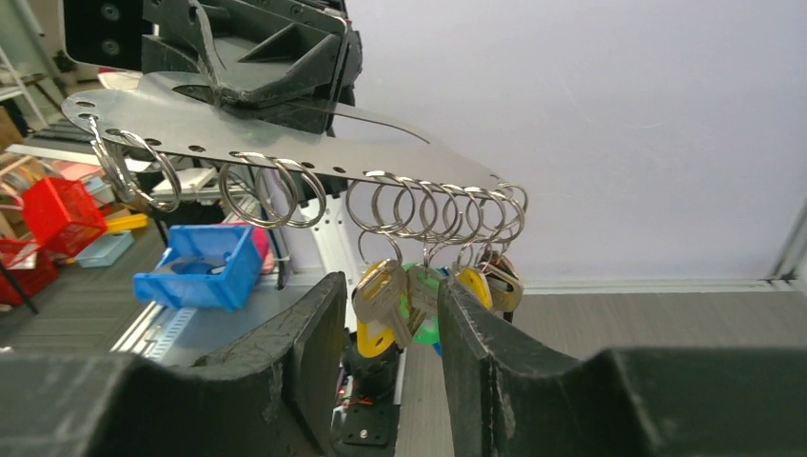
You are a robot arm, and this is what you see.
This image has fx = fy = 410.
Is the key at <377, 295> left or right of the gripper, and by how much, in mm?
Answer:
It comes to 5 millimetres to the left.
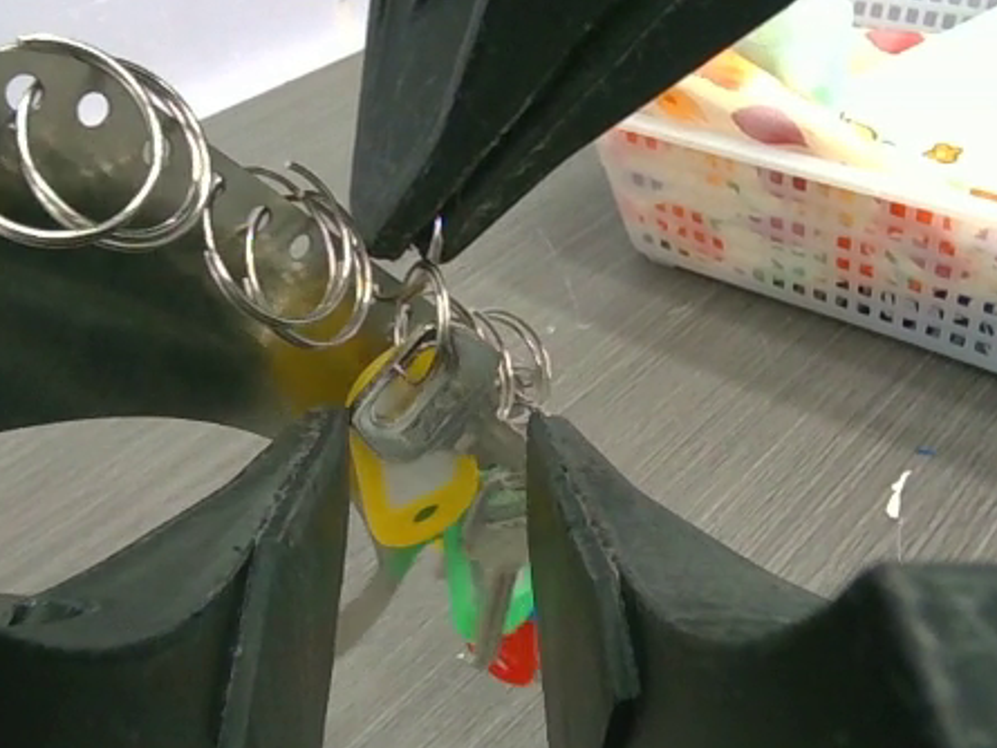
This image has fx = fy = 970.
Is the yellow-tagged key left or right of the gripper, and by how much, in mm?
Answer:
It comes to 4 millimetres to the left.
